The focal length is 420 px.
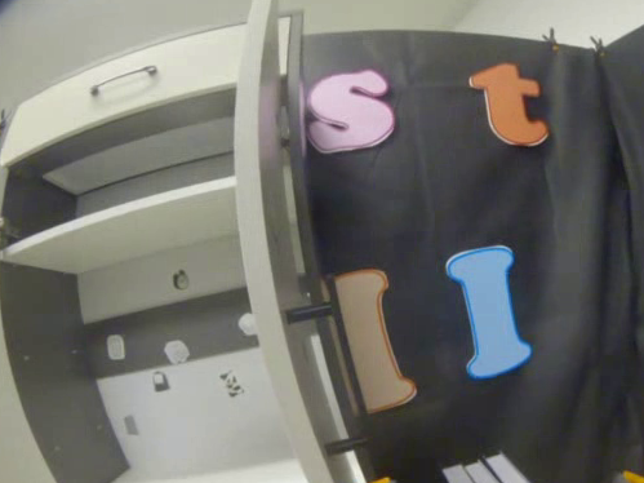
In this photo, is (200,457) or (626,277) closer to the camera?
(200,457)

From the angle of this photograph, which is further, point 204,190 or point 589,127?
point 589,127

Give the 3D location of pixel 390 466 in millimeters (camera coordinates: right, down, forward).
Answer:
(106, 522, 737)

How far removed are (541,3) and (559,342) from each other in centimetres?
206.4

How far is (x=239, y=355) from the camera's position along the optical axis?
0.718m

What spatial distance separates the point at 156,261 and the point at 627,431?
1162mm

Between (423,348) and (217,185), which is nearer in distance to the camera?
(217,185)

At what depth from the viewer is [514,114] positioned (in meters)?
0.911

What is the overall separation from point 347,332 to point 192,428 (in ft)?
1.217

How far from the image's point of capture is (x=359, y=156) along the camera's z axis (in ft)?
2.898

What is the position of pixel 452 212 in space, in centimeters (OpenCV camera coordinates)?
(27.2, -7.3, 84.9)

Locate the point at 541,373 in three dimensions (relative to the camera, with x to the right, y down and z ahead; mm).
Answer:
(460, 322, 750)

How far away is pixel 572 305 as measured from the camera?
2.507ft

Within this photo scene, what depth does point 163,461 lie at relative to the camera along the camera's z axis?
0.656 m

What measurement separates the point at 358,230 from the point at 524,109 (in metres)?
0.557

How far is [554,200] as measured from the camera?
33.23 inches

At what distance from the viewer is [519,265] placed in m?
0.814

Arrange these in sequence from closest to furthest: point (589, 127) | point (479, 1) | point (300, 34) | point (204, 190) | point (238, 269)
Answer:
point (204, 190), point (300, 34), point (238, 269), point (589, 127), point (479, 1)

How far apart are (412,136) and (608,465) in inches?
40.97

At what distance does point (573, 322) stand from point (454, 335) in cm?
27.4

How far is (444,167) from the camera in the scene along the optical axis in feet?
2.869

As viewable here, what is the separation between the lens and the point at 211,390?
70.1cm

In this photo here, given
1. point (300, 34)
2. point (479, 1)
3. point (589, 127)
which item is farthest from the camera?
point (479, 1)
